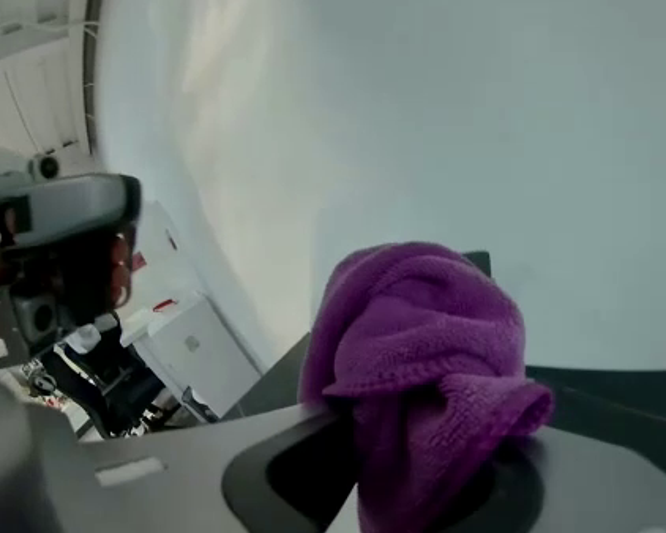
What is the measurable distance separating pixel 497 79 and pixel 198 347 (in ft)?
3.832

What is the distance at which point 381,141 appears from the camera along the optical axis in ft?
0.805

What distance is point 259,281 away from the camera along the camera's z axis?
23.42 inches

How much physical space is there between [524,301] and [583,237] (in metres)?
0.099

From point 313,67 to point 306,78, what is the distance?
16 millimetres

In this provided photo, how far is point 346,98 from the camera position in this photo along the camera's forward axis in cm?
24.6

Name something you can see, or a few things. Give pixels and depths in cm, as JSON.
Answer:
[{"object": "cloth", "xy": [423, 376], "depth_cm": 6.9}]

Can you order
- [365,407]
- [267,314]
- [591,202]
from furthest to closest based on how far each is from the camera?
1. [267,314]
2. [591,202]
3. [365,407]

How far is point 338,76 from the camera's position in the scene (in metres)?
0.239

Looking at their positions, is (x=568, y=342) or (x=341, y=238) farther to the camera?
(x=341, y=238)

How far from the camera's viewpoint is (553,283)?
0.181 metres

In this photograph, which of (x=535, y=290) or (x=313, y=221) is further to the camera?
(x=313, y=221)

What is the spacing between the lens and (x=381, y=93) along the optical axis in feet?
0.719

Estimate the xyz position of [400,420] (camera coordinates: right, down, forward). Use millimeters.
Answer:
(22, 56, 74)

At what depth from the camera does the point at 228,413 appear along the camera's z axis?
1.370 ft

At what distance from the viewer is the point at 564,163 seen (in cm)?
13.5

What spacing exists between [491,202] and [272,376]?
49.8cm

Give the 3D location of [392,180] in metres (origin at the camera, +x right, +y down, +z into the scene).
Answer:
(0.064, -0.099, 0.259)
